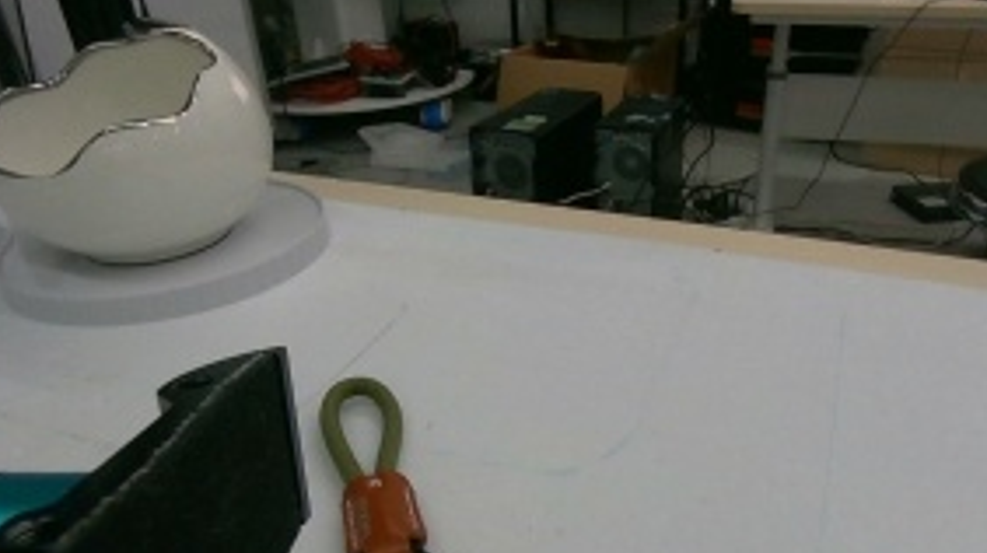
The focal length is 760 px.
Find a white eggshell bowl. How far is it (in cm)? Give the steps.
Pixel: (124, 148)
Endpoints: (11, 220), (255, 88)
Apparent size = sqrt((255 - 11)**2 + (220 - 88)**2) = 277 px
Physical size ~ 12.8 cm
Distance from the camera = focal length * physical size / apparent size = 760 * 12.8 / 277 = 35.1 cm
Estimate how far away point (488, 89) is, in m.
3.19
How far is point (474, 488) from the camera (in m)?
0.26
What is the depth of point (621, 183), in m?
1.78
